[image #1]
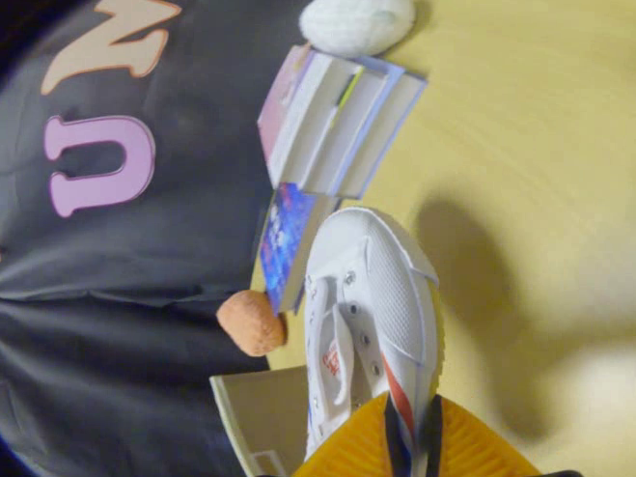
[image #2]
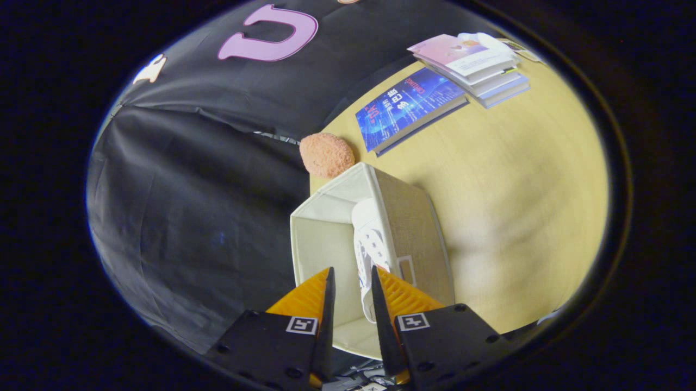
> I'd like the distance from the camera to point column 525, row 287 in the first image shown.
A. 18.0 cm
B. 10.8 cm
A
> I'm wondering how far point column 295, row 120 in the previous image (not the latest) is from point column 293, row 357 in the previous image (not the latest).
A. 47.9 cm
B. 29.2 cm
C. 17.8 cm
A
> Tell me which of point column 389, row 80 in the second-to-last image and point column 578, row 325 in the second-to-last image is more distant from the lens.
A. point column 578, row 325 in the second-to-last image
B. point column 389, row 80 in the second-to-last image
B
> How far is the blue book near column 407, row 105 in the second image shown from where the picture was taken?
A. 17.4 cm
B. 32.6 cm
B
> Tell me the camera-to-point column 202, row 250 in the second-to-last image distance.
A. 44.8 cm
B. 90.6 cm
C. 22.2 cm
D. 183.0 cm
B
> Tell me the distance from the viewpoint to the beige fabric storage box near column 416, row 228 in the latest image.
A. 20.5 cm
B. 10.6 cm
A
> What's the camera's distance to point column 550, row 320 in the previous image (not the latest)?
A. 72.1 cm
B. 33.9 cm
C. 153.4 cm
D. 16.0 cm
D
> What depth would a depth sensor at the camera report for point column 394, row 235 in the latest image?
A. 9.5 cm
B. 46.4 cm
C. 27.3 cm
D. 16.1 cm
D
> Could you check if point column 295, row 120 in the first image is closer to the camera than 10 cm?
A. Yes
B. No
B
